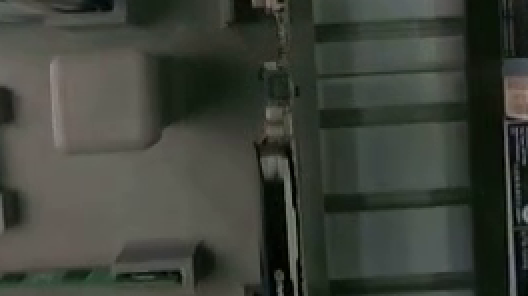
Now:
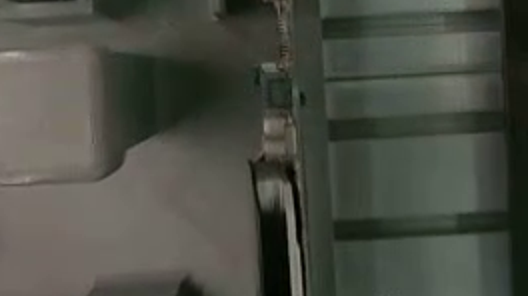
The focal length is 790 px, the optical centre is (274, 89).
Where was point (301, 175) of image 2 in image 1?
[296, 152]
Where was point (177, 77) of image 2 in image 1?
[192, 74]
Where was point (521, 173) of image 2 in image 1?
[481, 154]
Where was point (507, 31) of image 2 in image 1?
[468, 35]
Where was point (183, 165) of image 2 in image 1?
[197, 148]
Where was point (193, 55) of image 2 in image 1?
[206, 55]
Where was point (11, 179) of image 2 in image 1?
[79, 148]
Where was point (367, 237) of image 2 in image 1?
[353, 209]
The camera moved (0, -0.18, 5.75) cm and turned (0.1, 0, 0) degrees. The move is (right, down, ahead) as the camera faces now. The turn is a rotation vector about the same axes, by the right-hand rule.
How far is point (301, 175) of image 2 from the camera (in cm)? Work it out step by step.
Same point in image 1: (296, 152)
Lens distortion: small
With the camera's turn undone = (296, 152) rotated by (-0.1, 0, 0) degrees = (296, 153)
Shift in y = 153 − 175 = -22 px
Pixels from centre = 153 − 89 = 64 px
Depth = (focal length × move down − pixels from centre × move ahead) ÷ shift = (790 × (-0.18) − 64 × 5.75) ÷ (-22) = (-142.2 − 368) ÷ (-22) = -510.2 ÷ (-22) = 23.2 cm
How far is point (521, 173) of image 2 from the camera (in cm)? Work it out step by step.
Same point in image 1: (481, 154)
Lens distortion: small
With the camera's turn undone = (481, 154) rotated by (-0.1, 0, 0) degrees = (481, 155)
Shift in x = 481 − 521 = -40 px
Pixels from centre = 481 − 274 = 207 px
Depth = (focal length × move right − pixels from centre × move ahead) ÷ shift = (790 × 0 − 207 × 5.75) ÷ (-40) = (0 − 1190.25) ÷ (-40) = -1190.25 ÷ (-40) = 29.8 cm
